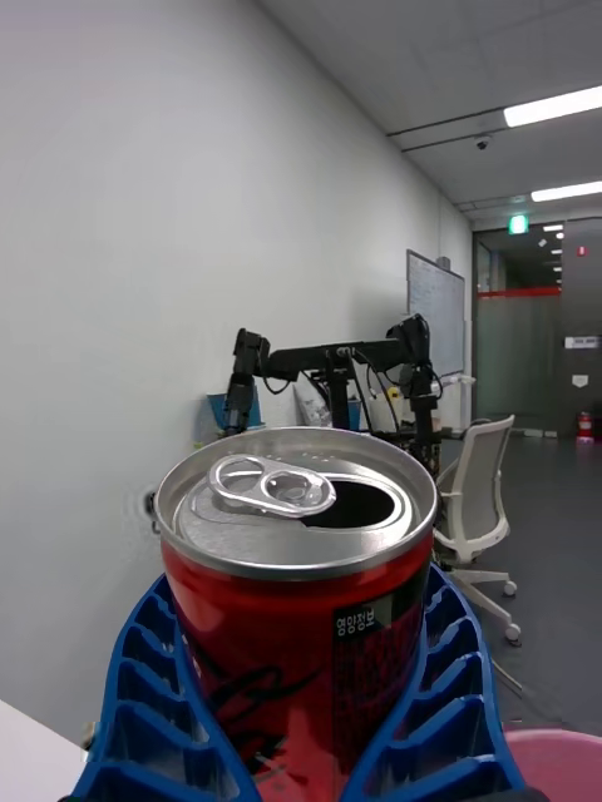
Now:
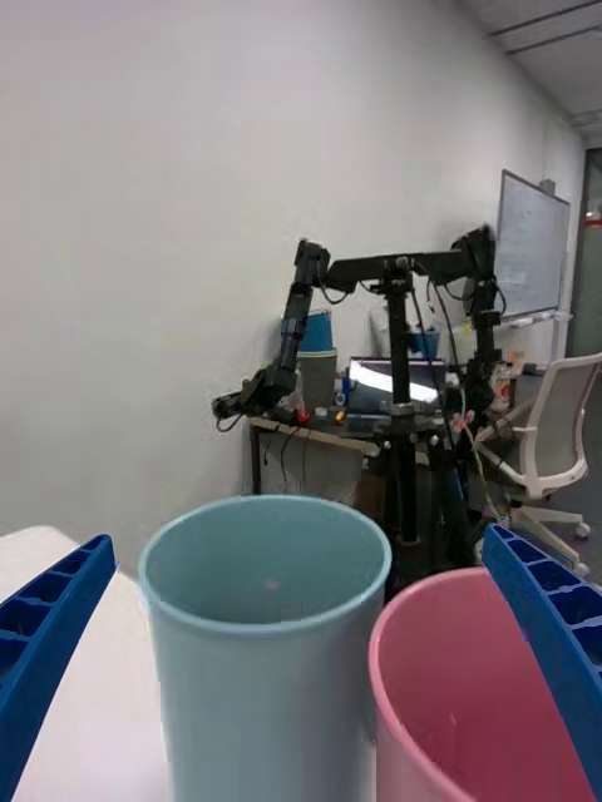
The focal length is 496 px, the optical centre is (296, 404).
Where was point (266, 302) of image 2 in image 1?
[191, 379]
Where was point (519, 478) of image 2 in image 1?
[449, 542]
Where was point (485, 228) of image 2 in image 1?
[418, 317]
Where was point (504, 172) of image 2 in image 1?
[408, 252]
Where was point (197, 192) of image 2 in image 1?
[119, 271]
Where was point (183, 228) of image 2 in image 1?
[105, 307]
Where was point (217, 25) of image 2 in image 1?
[139, 115]
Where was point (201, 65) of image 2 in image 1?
[123, 150]
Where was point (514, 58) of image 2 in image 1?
[407, 155]
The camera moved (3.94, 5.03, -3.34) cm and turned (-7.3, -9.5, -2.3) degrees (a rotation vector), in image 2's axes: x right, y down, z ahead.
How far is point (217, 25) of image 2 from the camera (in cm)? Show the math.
Match in image 1: (139, 115)
Lens distortion: too large to triangulate
Estimated depth ~ 156.7 cm
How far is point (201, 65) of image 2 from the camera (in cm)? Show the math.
Match in image 1: (123, 150)
Lens distortion: too large to triangulate
Estimated depth ~ 154.3 cm
